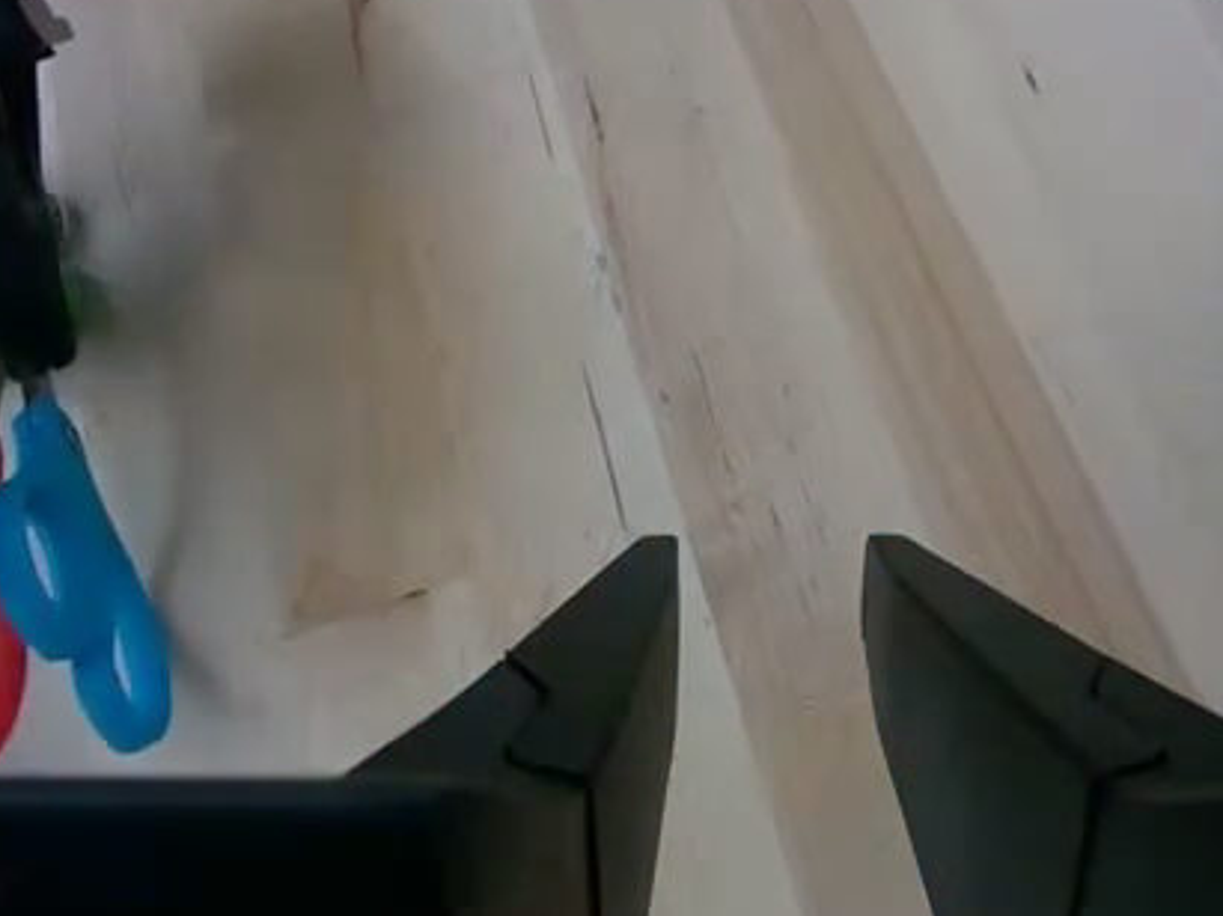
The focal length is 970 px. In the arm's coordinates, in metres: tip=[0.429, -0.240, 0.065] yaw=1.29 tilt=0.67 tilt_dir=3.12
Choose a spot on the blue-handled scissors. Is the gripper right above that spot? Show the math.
Blue-handled scissors: at (87, 623)
Spot straight below the gripper: (822, 622)
Offset right in the picture ≈ -0.136 m
Offset up in the picture ≈ -0.001 m
Picture right, in the arm's axes = (cos(yaw), sin(yaw)) = (cos(1.29), sin(1.29)) = (0.277, 0.961)
Picture up, in the arm's axes = (-sin(yaw), cos(yaw)) = (-0.961, 0.277)
Move = offset right * picture right + offset up * picture up = -0.136 * (0.277, 0.961) + (-0.001) * (-0.961, 0.277) = (-0.037, -0.131) m
New position = tip + move = (0.429, -0.240) + (-0.037, -0.131) = (0.392, -0.371) m
Distance to move = sqrt((-0.037)^2 + (-0.131)^2) = 0.136 m
Lined up (within 0.02 m)? 0.136 >= 0.02, so no
